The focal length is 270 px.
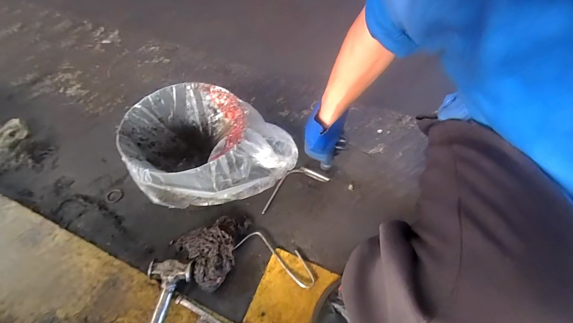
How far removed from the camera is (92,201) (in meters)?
0.697

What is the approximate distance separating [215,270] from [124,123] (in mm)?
394

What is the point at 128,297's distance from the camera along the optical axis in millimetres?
573

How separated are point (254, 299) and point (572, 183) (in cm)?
55.0

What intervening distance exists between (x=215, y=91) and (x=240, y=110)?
0.336 ft

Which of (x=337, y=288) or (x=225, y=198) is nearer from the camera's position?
(x=337, y=288)

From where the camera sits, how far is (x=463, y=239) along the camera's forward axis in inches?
6.93

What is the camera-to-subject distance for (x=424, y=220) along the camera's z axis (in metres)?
0.221

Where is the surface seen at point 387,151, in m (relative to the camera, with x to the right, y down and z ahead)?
(0.309, -0.031, 0.817)

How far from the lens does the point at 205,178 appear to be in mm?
574

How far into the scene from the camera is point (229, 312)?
1.868ft

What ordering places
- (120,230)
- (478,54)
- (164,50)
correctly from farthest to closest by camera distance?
(164,50) → (120,230) → (478,54)

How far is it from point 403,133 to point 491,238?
2.466 ft

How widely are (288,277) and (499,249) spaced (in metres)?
0.513

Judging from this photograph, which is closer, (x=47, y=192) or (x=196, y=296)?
(x=196, y=296)

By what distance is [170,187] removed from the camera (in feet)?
1.852

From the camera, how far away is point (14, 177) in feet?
2.378

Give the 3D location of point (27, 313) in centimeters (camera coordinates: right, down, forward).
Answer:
(-53.6, 31.3, 55.0)

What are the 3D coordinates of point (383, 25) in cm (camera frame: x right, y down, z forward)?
(13.3, -18.7, 36.6)

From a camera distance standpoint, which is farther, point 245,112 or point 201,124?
point 201,124

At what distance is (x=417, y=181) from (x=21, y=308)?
978mm

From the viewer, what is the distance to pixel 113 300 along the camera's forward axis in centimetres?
56.9

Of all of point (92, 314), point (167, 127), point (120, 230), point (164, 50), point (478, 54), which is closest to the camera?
point (478, 54)
